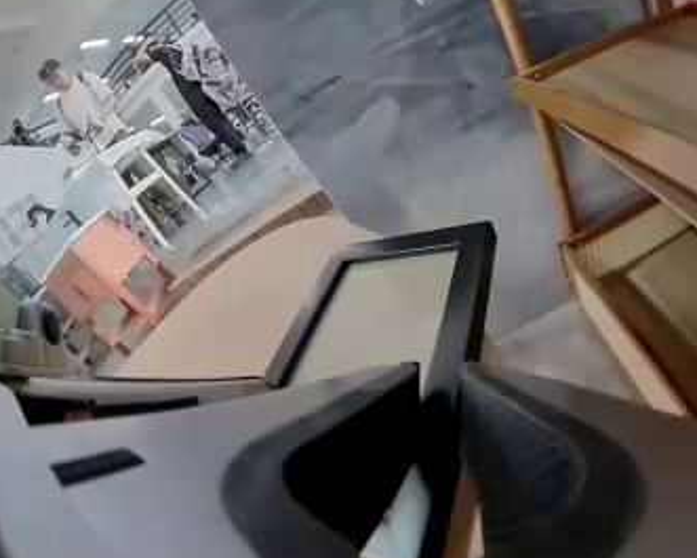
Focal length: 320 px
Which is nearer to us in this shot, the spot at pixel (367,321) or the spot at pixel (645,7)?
The spot at pixel (367,321)
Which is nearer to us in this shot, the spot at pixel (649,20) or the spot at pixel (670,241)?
The spot at pixel (649,20)
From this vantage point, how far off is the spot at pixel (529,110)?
0.317 m
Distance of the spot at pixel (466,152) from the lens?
0.367 m
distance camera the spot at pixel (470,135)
0.351 m
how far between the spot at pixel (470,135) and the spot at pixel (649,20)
0.284 m
